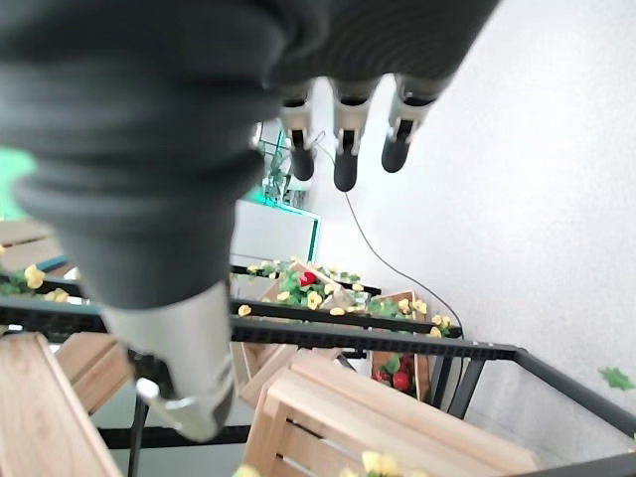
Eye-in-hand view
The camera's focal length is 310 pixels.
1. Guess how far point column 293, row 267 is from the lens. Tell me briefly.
Point column 293, row 267 lies at roughly 100.1 centimetres from the camera.
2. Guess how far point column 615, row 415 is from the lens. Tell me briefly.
Point column 615, row 415 lies at roughly 51.6 centimetres from the camera.
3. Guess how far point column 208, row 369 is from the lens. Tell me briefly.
Point column 208, row 369 lies at roughly 7.9 centimetres from the camera.
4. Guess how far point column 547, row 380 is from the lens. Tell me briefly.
Point column 547, row 380 lies at roughly 62.5 centimetres from the camera.
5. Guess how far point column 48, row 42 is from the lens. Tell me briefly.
Point column 48, row 42 lies at roughly 4.0 centimetres from the camera.
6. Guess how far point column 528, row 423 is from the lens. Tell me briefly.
Point column 528, row 423 lies at roughly 66.4 centimetres from the camera.
